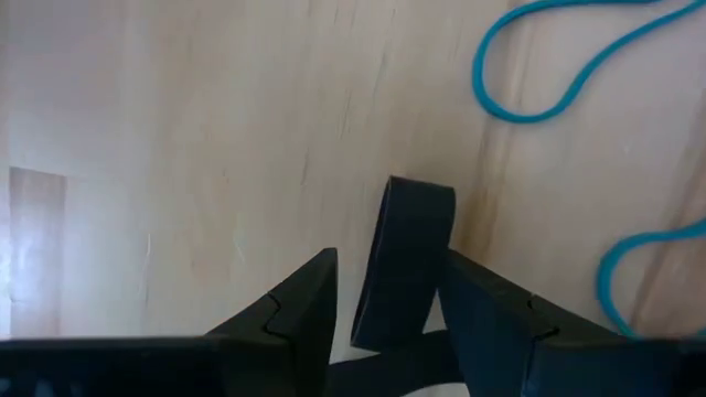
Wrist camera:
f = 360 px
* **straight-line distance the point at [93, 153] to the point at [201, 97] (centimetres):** 4.6
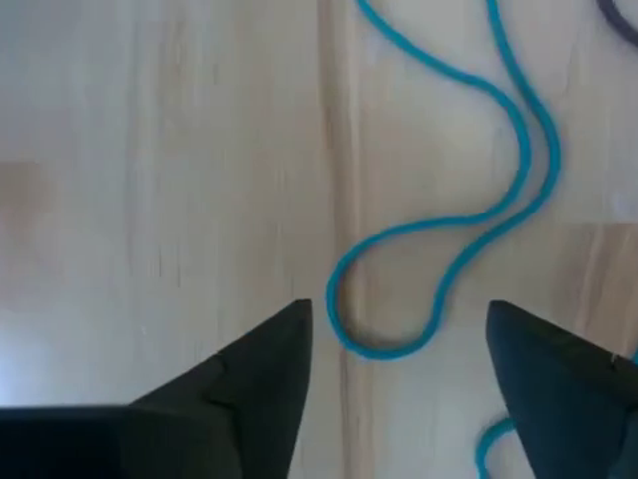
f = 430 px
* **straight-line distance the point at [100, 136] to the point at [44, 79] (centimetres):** 2.0
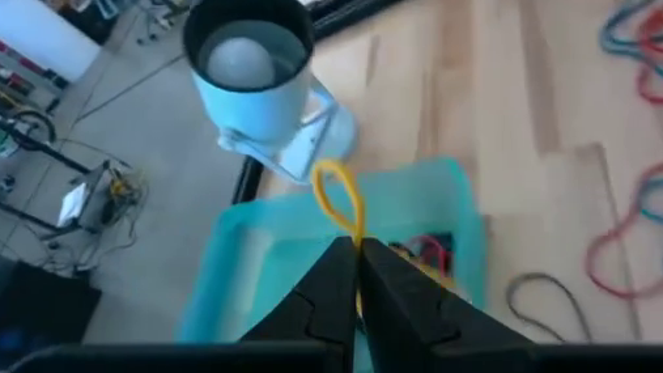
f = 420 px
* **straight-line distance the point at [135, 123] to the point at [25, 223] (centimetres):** 129.3
